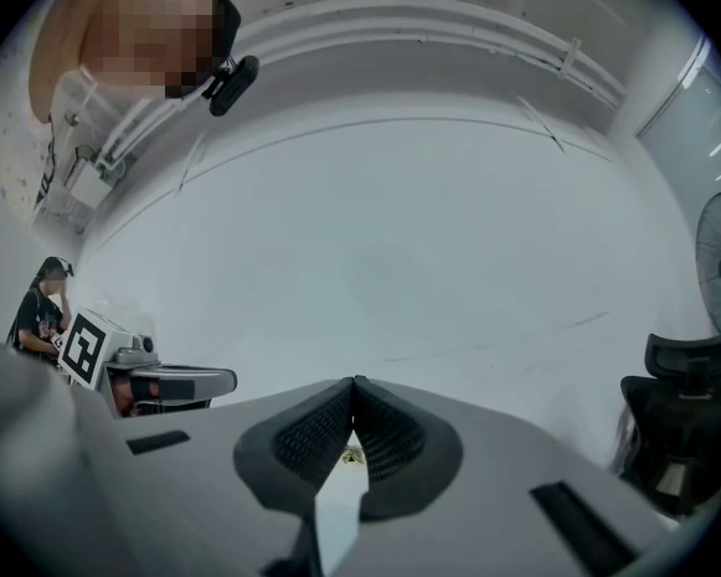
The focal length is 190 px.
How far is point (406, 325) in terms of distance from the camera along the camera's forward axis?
532mm

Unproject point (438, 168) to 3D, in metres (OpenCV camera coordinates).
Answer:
(0.319, -0.486, 0.645)

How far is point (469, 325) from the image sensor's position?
0.508 metres

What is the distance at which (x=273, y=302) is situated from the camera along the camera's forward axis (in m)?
0.597

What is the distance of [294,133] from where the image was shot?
79.4cm

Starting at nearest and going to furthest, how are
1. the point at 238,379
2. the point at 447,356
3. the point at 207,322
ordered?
the point at 447,356
the point at 238,379
the point at 207,322

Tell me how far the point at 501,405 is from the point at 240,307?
0.924m

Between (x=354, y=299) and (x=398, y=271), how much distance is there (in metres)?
0.164

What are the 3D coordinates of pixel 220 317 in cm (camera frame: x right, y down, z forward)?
(-53.0, 11.2, 60.8)

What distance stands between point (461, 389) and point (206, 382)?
1.912ft

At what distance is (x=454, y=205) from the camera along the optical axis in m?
0.600

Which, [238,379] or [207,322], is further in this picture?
[207,322]

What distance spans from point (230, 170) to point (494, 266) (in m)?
1.317

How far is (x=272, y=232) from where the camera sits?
659 millimetres

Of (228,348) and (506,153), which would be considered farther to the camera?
(506,153)

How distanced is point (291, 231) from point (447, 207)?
22.66 inches

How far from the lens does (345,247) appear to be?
609 mm

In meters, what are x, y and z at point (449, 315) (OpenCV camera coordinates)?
(0.264, 0.082, 0.522)

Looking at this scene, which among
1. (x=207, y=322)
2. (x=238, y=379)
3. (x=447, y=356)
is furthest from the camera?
(x=207, y=322)

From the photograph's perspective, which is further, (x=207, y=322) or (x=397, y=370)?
(x=207, y=322)

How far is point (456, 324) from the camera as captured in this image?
0.514 metres

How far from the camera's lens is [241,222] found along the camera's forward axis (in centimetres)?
69.3

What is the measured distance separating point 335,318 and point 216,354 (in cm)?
48.7
